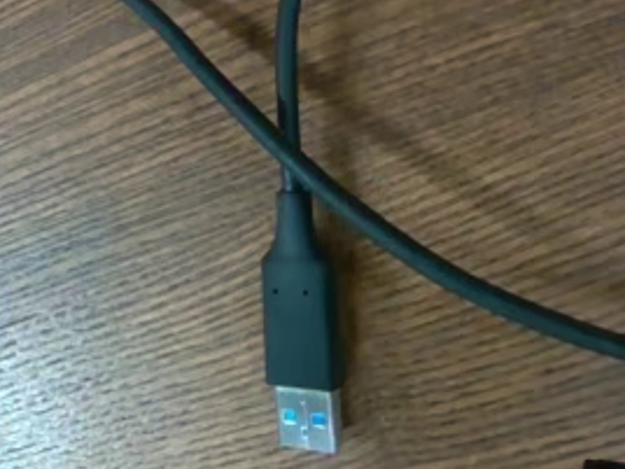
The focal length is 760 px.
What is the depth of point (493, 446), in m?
0.14
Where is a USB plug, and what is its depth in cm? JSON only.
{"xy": [299, 304], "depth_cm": 14.1}
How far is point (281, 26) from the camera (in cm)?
14.6
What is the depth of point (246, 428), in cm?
15.3
